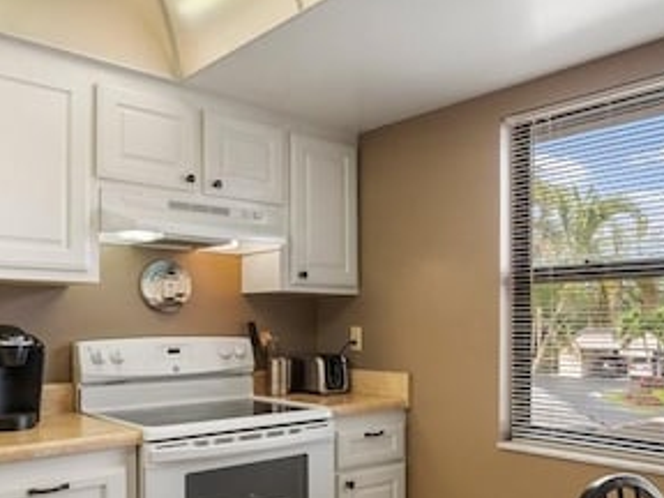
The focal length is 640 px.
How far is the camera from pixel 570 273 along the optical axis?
8.08 ft

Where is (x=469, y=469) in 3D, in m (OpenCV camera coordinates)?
(0.59, 0.94, 2.61)

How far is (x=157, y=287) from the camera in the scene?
2.87 m

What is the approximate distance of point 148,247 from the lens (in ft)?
9.46

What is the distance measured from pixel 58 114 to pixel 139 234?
0.48m

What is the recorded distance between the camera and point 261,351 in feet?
10.4

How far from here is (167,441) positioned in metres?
2.09

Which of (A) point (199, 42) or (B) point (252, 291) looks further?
(B) point (252, 291)

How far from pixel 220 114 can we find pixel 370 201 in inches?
33.0

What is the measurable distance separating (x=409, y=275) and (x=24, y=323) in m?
1.62

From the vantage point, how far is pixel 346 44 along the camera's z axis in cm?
230

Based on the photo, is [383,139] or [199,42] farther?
[383,139]

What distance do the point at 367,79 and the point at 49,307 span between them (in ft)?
5.02

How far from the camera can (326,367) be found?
305 centimetres

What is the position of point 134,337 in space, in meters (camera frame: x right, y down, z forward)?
(-0.84, 0.39, 2.78)

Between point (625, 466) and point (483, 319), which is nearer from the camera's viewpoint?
point (625, 466)

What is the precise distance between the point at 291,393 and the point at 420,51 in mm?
1657

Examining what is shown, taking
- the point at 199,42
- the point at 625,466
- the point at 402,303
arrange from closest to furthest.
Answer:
1. the point at 625,466
2. the point at 199,42
3. the point at 402,303

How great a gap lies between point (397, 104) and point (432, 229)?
0.55 m

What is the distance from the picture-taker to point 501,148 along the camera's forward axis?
8.88ft

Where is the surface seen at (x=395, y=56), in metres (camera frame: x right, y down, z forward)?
(0.23, -0.66, 2.40)

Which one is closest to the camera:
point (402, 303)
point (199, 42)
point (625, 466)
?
point (625, 466)

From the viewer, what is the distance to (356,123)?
3.15 meters
